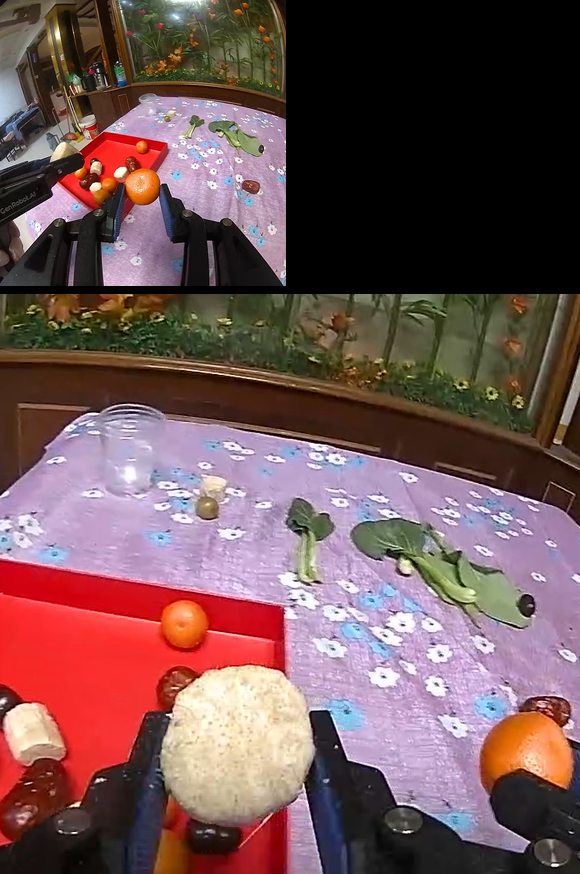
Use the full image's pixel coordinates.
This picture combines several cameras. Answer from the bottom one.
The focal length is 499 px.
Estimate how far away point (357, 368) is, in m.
1.317
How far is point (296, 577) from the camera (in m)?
0.452
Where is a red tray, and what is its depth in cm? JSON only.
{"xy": [79, 618], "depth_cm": 35.9}
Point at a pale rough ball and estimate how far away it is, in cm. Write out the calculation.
Pixel: (238, 745)
Edges: (159, 758), (312, 735)
Size in pixels = sqrt((312 - 159)**2 + (758 - 735)**2) = 155 px
Actual size ~ 3.2 cm
Depth = focal length * actual size / size in pixels = 499 * 3.2 / 155 = 10.3 cm
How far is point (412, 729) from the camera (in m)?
0.323
